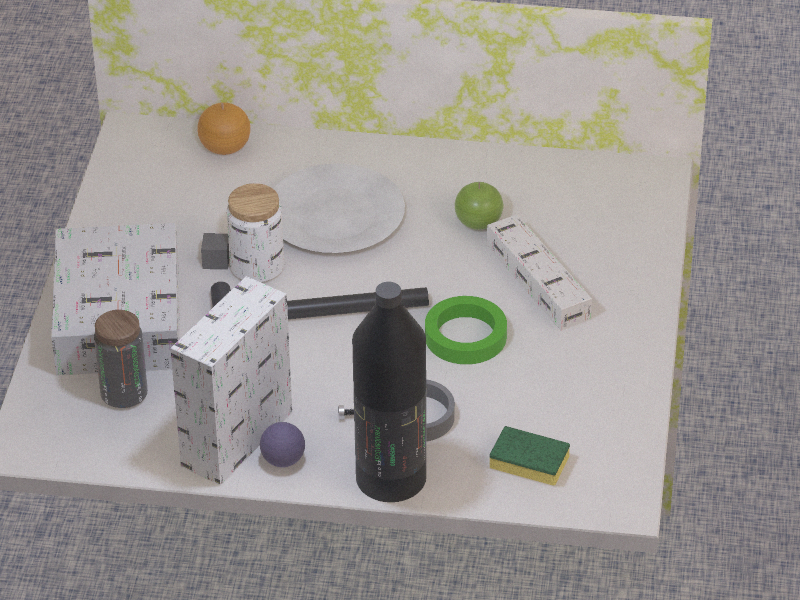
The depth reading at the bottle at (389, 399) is 10.5 ft.
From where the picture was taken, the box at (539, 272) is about 11.7 ft away.
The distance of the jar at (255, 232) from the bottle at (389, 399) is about 1.5 ft.
